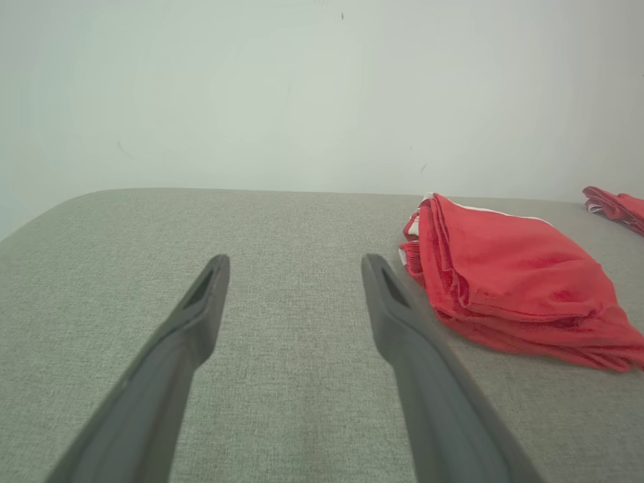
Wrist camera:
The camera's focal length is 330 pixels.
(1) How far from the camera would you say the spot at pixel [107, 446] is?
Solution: 4.7 centimetres
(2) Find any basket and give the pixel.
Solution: Not in view
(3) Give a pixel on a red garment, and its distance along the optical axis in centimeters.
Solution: [520, 288], 23.7 centimetres
